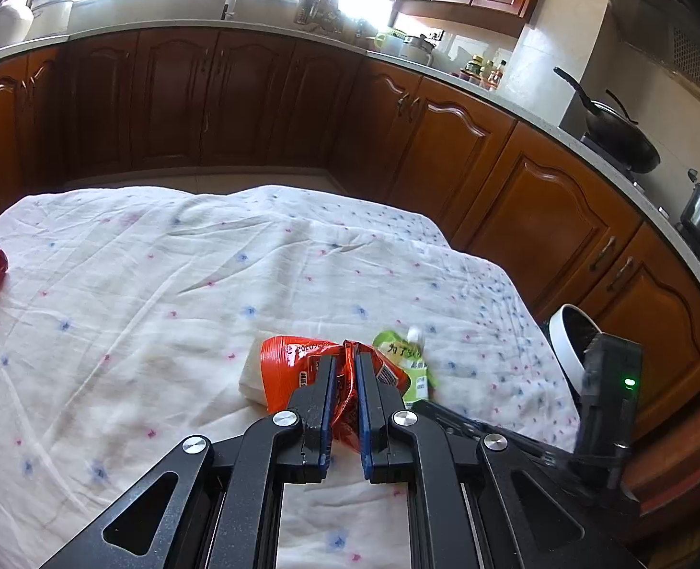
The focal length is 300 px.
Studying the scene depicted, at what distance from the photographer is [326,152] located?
1.489m

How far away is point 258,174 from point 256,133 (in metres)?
0.234

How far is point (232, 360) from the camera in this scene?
0.211m

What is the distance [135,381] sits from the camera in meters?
0.167

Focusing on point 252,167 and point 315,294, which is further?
point 252,167

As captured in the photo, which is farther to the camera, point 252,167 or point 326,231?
point 252,167

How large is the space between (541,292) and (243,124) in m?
1.354

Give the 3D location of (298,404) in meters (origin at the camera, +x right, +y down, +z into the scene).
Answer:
(-0.015, 0.036, 0.082)

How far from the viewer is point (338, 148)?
1.444 m

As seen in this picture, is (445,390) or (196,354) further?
(445,390)

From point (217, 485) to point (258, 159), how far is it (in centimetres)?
150.7

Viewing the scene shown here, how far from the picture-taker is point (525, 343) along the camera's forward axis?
1.119 feet

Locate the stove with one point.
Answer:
[605, 153]

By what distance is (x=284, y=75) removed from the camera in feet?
3.499

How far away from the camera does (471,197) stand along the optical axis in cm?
85.6

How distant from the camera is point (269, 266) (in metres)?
0.290

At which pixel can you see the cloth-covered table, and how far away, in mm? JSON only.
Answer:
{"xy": [164, 284], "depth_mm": 236}

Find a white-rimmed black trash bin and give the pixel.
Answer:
[571,341]

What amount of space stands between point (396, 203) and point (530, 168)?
0.582 metres

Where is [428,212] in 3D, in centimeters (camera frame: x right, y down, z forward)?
(28.4, -25.9, 102.1)

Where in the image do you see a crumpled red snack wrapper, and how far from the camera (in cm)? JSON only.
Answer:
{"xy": [291, 365], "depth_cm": 11.7}
